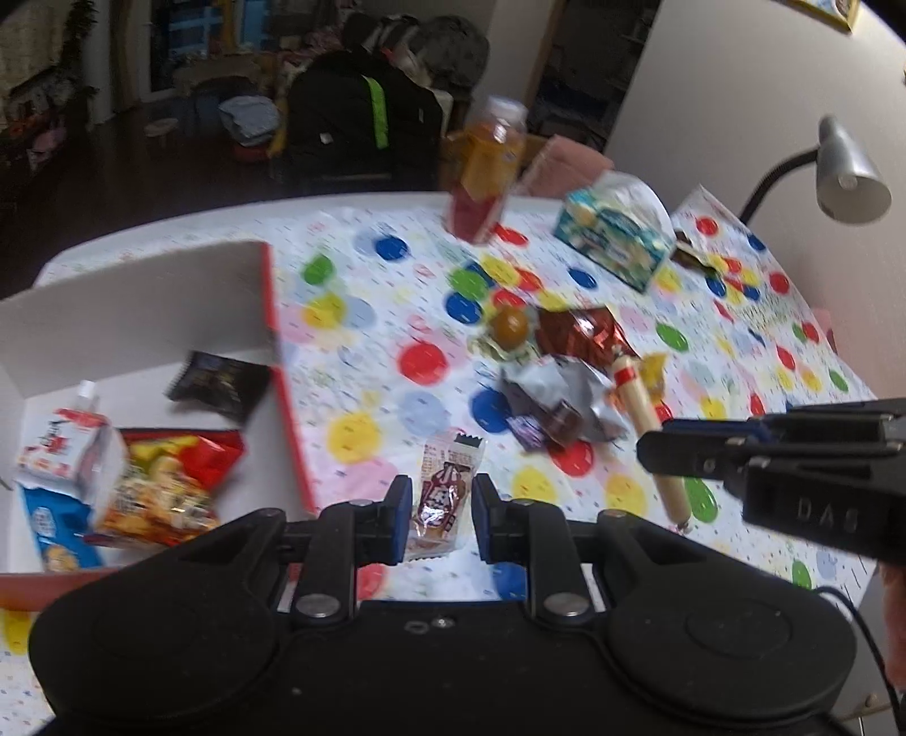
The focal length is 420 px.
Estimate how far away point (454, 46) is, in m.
1.500
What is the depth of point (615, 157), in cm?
109.4
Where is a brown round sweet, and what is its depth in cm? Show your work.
Pixel: (511, 323)
Edges: (496, 342), (524, 313)
Size in pixels = √((524 - 496)² + (342 - 313)²) = 40 px
Physical size ≈ 4.0 cm
Depth = focal length · physical size / size in pixels = 420 · 4.0 / 40 = 42.0 cm
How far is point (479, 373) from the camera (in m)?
0.375
